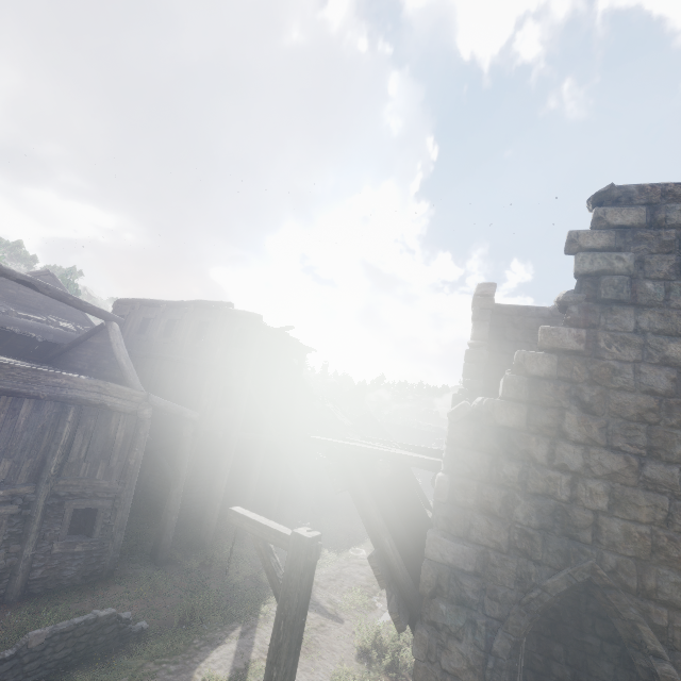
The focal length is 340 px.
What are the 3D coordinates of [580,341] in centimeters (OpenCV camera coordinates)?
(352, 1, 500)

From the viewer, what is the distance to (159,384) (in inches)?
631

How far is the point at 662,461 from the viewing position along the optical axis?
4.36 metres

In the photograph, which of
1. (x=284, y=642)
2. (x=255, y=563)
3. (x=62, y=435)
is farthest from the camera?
(x=255, y=563)

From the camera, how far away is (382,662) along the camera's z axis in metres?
10.1

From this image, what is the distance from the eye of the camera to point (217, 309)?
1595 centimetres

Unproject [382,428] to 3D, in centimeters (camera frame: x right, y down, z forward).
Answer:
(499, 1043, 4044)

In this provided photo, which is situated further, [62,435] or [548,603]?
[62,435]

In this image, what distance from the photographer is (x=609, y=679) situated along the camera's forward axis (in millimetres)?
7879

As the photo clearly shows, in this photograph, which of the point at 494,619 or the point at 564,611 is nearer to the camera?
the point at 494,619

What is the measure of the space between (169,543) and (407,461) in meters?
11.8

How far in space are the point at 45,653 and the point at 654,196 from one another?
14.1 metres

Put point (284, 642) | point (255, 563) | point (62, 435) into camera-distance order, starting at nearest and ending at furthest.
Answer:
point (284, 642) < point (62, 435) < point (255, 563)

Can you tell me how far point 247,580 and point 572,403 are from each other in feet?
45.2

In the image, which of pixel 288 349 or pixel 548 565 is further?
pixel 288 349

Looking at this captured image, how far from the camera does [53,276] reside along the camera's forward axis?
24703mm

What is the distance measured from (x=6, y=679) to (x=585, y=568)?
10389mm

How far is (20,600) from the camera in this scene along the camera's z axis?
9.05 meters

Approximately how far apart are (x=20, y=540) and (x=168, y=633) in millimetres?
4683

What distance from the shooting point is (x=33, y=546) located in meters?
9.28

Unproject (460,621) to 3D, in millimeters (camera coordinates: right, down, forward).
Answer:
(1637, 3849, 4656)

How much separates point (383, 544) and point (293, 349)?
1503cm

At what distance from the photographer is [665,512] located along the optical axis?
13.9 ft
